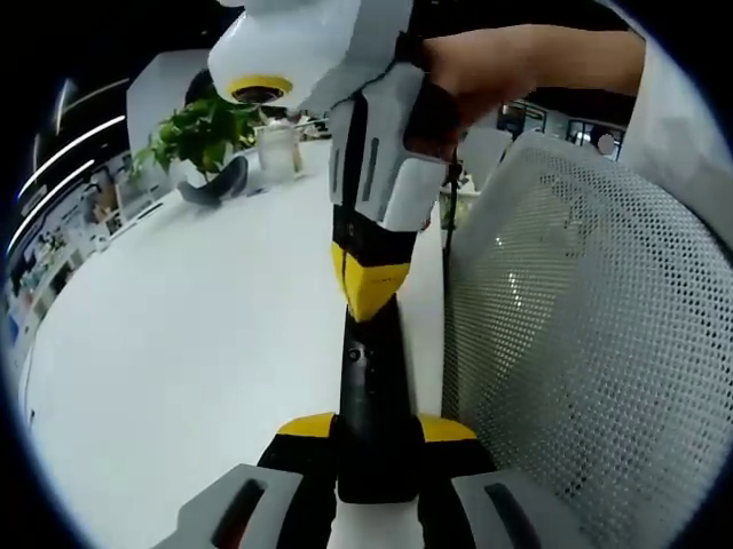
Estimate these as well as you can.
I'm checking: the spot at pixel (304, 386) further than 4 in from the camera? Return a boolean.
true
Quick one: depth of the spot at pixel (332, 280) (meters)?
approx. 0.214 m
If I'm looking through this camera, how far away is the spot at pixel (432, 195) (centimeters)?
approx. 8.2 cm
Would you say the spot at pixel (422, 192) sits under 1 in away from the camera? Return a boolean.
false
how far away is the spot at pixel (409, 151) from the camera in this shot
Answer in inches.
approx. 2.8 in
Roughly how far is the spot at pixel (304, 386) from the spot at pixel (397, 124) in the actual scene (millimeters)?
approx. 144 mm
